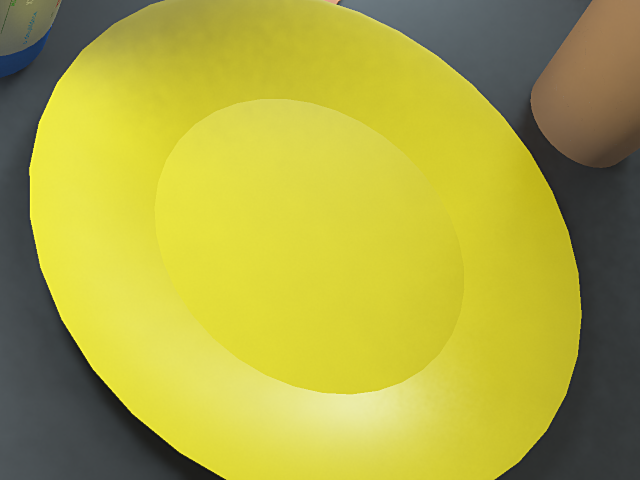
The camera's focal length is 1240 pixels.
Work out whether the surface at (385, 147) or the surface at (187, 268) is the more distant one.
The farther one is the surface at (385, 147).

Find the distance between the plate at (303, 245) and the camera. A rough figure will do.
I'd estimate 19 inches.

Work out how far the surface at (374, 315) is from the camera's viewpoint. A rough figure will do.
About 19 inches from the camera.

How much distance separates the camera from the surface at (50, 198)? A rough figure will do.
Maybe 18 inches.

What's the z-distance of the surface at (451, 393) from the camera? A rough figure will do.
Approximately 19 inches.

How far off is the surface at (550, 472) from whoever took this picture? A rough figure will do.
About 19 inches.

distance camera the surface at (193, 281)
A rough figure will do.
Depth: 18 inches.

